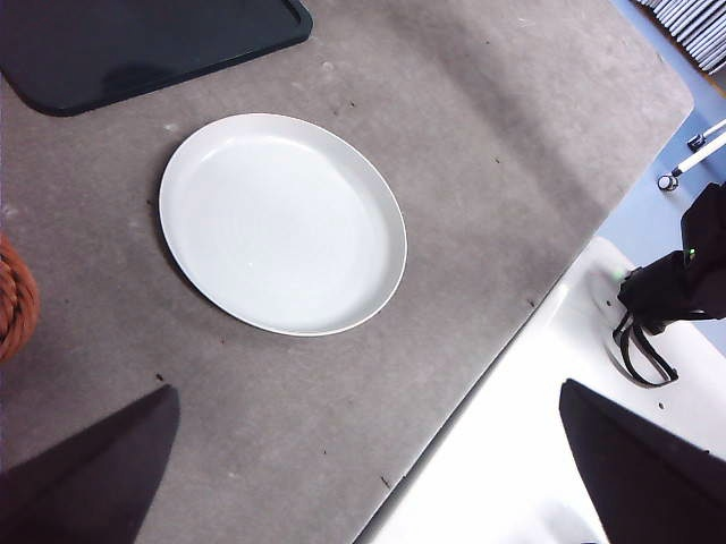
Q1. Next: the spot at column 57, row 393 or the spot at column 293, row 169, which is closer to the camera?
A1. the spot at column 57, row 393

Q2. Based on this photo, what's the distance between the spot at column 57, row 393 and the spot at column 78, row 218? Round it.
A2. 11 centimetres

Q3. How much distance separates the camera from the spot at column 78, row 218? Round it.
A3. 33 centimetres

Q4. Along the viewing direction, how far away is the spot at column 43, row 462? Round it.
A4. 9 centimetres

Q5. Is the separation between the spot at column 686, row 217 and the camera under 70 centimetres?
A5. yes

Q6. What's the depth to the spot at column 604, row 297? Round it.
A6. 53 centimetres

Q7. Estimate the camera's range to the spot at column 589, row 283. Round it.
A7. 53 centimetres

